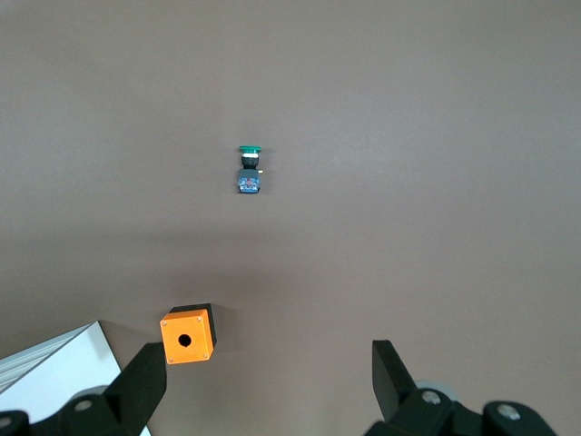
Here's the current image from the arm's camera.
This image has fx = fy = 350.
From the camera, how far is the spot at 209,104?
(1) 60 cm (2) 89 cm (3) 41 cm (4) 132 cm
(1)

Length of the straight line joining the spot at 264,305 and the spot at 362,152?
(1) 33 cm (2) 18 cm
(1)

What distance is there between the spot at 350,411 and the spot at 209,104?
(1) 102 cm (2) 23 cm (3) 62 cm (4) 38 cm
(3)

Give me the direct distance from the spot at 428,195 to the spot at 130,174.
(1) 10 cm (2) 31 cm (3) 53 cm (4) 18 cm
(3)

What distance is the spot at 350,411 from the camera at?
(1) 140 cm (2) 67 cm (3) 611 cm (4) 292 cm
(2)

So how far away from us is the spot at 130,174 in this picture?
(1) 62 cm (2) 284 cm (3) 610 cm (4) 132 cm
(1)

